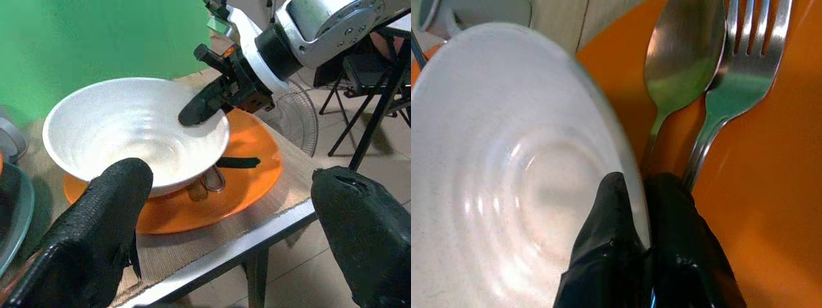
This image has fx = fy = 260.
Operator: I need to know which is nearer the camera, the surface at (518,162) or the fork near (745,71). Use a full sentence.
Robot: Looking at the surface at (518,162) and the fork near (745,71), what sits nearer the lens is the fork near (745,71).
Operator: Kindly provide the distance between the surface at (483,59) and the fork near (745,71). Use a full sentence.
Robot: The distance from the surface at (483,59) to the fork near (745,71) is 11 centimeters.
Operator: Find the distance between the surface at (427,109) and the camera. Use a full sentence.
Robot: Seen from the camera, the surface at (427,109) lies at a depth of 14 centimeters.
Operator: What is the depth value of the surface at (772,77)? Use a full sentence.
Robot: Measured from the camera, the surface at (772,77) is 9 centimeters away.
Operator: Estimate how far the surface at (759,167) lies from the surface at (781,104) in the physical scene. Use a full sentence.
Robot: The straight-line distance between the surface at (781,104) and the surface at (759,167) is 2 centimeters.
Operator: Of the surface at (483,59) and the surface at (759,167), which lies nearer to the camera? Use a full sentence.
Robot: Looking at the surface at (483,59) and the surface at (759,167), what sits nearer the lens is the surface at (759,167).
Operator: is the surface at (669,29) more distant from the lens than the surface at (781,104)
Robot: Yep.
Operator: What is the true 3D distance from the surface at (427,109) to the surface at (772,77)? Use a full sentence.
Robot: A string stretched from the surface at (427,109) to the surface at (772,77) would measure 16 centimeters.
